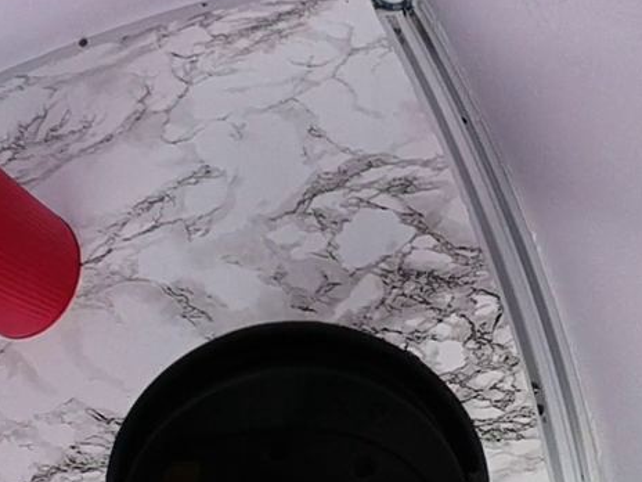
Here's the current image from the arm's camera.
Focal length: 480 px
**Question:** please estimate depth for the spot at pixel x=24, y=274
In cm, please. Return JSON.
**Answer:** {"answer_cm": 26}

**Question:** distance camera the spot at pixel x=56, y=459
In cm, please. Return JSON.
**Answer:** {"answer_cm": 28}

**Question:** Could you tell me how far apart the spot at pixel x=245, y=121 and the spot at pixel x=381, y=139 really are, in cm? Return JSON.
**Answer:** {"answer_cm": 11}

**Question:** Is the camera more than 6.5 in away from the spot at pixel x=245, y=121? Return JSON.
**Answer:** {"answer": true}

